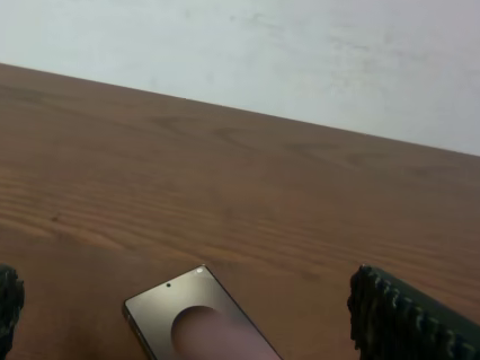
To point right at the slim rectangular phone, the image-frame shift for the gripper is down.
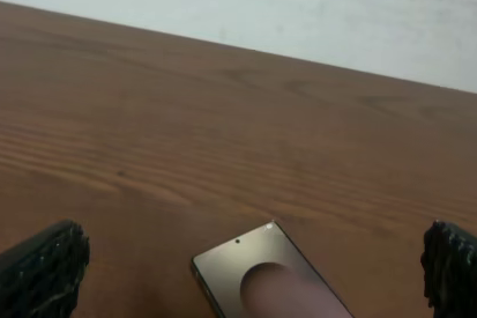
To point right at the slim rectangular phone, the image-frame shift for the gripper is down.
